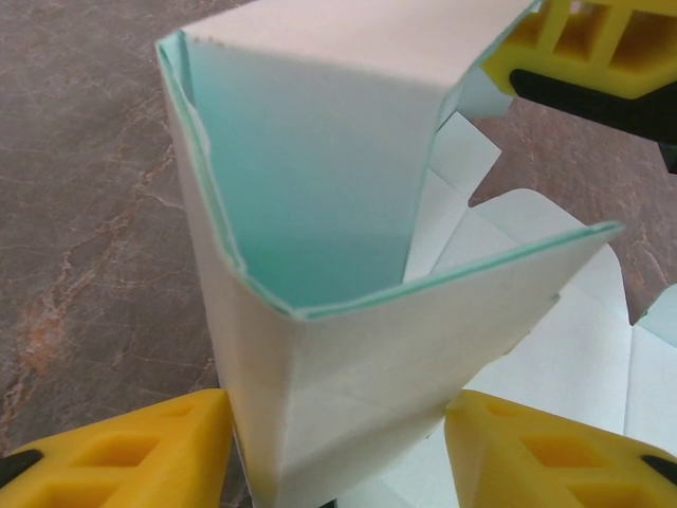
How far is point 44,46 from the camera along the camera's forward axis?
17.3cm

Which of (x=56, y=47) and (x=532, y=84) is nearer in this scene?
(x=532, y=84)

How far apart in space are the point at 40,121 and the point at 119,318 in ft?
0.282

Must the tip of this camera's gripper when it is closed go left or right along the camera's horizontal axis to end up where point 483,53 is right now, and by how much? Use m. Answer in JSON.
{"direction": "right", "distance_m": 0.018}

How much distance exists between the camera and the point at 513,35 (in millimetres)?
92

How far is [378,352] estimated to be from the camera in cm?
5.4

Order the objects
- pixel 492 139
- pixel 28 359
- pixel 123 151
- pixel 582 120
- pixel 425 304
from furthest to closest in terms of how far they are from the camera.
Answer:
pixel 582 120, pixel 492 139, pixel 123 151, pixel 28 359, pixel 425 304

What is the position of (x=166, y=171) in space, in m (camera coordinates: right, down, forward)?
(-0.065, -0.033, 0.162)

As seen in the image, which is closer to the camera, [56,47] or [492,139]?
[56,47]

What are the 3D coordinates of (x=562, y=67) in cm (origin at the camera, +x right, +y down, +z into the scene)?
(4.8, -4.0, 8.7)

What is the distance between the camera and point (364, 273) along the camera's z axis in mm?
61

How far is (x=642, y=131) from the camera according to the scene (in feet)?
0.278

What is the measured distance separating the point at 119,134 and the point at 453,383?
0.154m

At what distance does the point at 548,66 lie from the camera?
0.292 feet

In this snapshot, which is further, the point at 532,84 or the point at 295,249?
the point at 532,84

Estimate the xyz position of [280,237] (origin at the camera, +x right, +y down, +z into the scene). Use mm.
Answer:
(-8, -3, 62)

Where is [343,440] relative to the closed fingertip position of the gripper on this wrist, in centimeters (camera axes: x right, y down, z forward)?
(0.1, -0.1, -1.7)

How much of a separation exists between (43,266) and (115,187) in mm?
38

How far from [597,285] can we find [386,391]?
201 mm

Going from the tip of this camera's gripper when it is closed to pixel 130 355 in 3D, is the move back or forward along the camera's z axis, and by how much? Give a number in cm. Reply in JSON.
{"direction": "forward", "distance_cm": 3.1}

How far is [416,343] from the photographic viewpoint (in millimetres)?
58

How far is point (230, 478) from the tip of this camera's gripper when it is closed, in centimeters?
4.7

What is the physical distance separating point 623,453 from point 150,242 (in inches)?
5.51

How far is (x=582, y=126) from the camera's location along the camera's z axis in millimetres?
320

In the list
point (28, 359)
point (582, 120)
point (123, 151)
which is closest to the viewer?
point (28, 359)

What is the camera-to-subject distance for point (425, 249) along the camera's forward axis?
192 mm

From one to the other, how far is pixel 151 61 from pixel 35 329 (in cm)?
13.3
